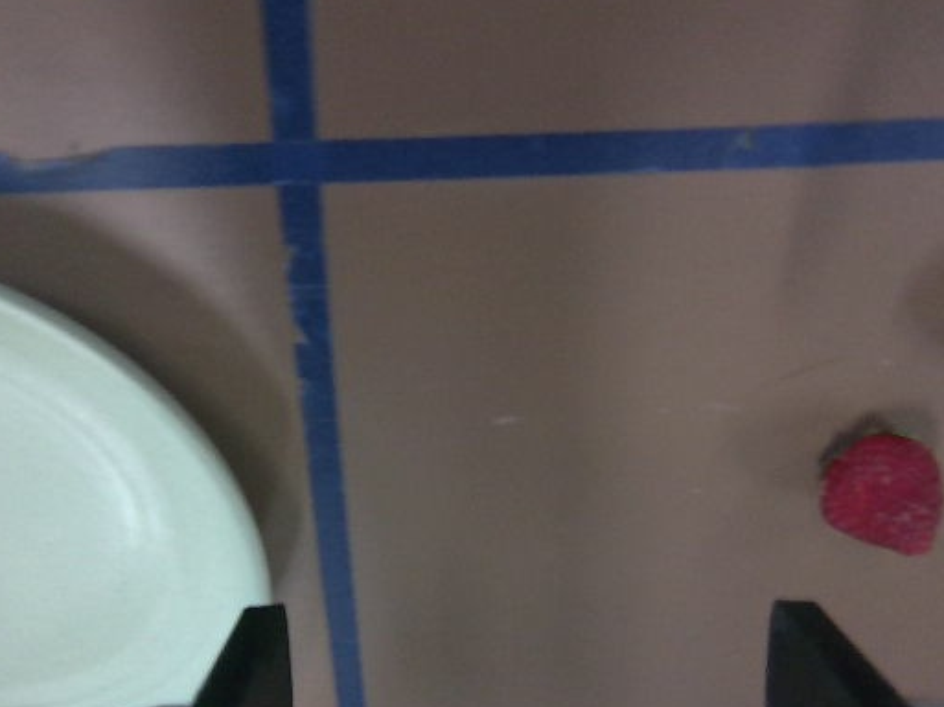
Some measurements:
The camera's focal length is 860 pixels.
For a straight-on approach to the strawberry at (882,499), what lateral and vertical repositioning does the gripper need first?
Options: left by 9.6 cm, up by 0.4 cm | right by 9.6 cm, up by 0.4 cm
right by 9.6 cm, up by 0.4 cm
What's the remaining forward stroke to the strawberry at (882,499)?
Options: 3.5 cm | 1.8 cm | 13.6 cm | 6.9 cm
6.9 cm
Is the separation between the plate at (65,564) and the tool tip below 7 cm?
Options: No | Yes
No
